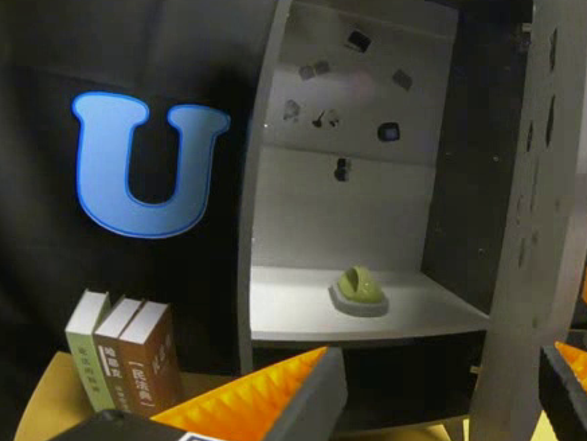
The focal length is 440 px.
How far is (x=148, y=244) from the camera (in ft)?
2.833

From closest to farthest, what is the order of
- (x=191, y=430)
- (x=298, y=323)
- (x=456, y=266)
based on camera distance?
(x=191, y=430), (x=298, y=323), (x=456, y=266)

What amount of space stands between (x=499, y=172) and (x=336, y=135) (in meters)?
0.313

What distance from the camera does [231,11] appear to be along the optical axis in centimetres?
80.7

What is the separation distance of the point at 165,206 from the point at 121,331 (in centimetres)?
35.7

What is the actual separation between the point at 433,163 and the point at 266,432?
0.773 metres

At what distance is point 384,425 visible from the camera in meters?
0.581

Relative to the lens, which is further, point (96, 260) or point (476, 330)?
point (96, 260)

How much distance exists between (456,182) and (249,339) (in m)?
0.469

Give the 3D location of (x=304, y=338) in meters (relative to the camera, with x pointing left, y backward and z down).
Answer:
(-0.005, -0.531, 0.168)

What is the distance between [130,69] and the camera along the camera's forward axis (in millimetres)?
787

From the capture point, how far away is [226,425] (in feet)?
0.366

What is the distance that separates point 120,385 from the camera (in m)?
0.553

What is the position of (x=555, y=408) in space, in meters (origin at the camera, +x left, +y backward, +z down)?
(-0.077, -0.112, 0.076)

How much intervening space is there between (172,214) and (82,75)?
14.37 inches

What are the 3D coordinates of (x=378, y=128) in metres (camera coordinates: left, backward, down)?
(-0.156, -0.777, -0.195)

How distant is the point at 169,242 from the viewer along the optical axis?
876 millimetres

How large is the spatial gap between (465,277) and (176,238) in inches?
22.29

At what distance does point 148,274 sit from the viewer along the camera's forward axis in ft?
2.870

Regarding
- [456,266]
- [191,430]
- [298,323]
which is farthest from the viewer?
[456,266]

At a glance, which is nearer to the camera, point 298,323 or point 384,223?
point 298,323

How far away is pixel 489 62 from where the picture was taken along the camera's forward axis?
2.017 feet

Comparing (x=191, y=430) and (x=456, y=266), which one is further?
(x=456, y=266)
